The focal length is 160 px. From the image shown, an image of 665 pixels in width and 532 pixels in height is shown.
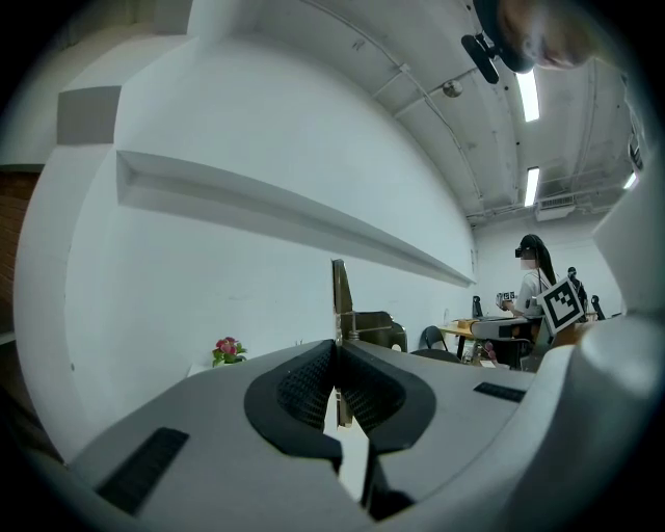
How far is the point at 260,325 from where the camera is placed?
0.635 metres

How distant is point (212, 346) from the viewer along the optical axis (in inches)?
19.98

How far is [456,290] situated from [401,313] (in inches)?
81.99

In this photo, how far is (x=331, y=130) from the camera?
780mm

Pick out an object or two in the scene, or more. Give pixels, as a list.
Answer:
- thin vertical strip (340, 296)

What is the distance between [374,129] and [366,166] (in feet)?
1.890

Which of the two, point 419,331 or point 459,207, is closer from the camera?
point 419,331

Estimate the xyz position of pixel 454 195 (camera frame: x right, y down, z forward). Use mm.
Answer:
(2575, -1470, 2671)

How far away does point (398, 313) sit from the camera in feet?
4.070

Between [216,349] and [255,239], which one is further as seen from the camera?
[255,239]

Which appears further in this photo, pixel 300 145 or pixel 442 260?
pixel 442 260

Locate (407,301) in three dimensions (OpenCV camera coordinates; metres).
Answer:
(0.688, 0.337, 1.339)

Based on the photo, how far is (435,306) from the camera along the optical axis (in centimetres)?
176.3

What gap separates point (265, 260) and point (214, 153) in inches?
19.14

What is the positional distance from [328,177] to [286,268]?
499mm

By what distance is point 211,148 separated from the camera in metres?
0.417

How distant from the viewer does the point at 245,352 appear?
1.909 feet

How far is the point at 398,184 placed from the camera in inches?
45.24
